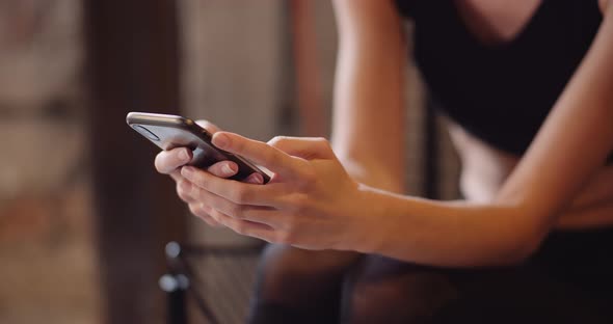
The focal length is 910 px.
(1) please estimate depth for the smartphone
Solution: 75.6 centimetres.
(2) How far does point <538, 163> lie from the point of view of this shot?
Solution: Depth: 93.2 centimetres.
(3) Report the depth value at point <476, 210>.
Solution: That's 93.0 centimetres.
